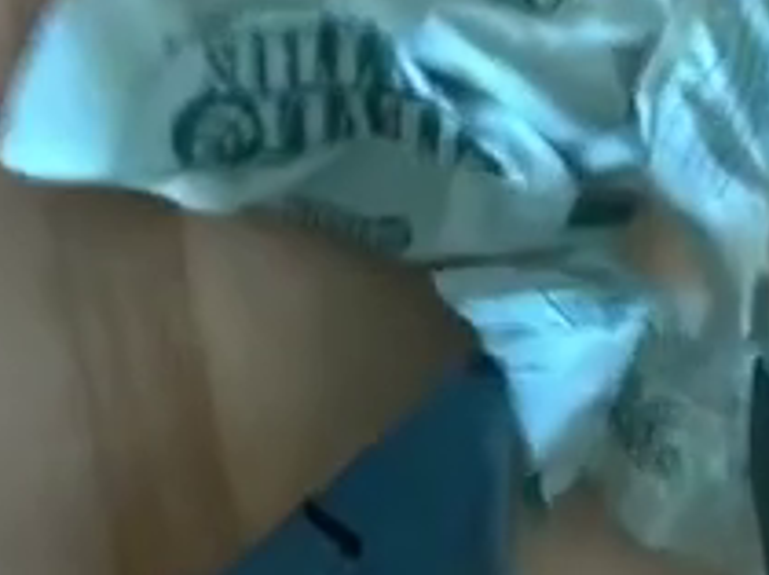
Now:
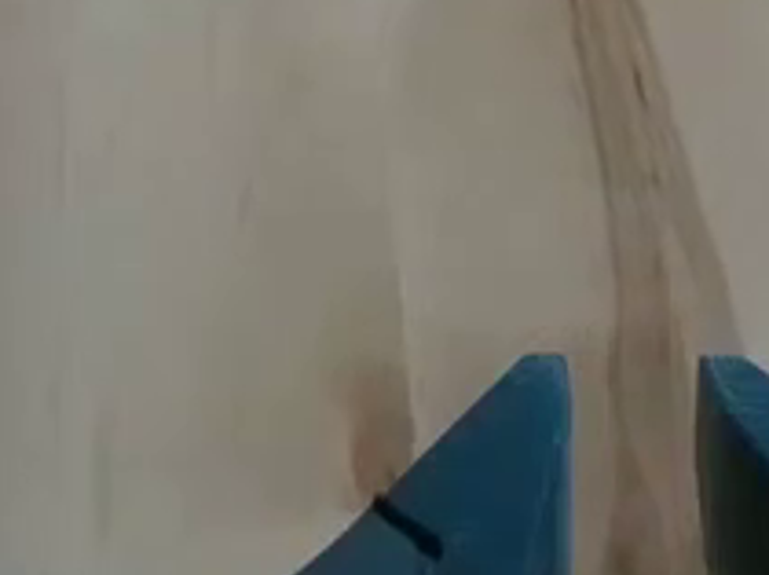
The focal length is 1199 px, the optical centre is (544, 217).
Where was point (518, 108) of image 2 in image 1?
out of view
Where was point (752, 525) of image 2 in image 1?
on the gripper
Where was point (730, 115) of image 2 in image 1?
out of view
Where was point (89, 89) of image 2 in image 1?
out of view
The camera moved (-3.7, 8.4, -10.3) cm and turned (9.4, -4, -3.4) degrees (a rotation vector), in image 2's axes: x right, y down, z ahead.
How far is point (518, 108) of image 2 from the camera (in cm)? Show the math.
In image 1: out of view, so can't triangulate
Estimated depth ~ 19.4 cm
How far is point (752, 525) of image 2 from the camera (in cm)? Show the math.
In image 1: it moves with the camera, so can't triangulate
Estimated depth ~ 9.0 cm
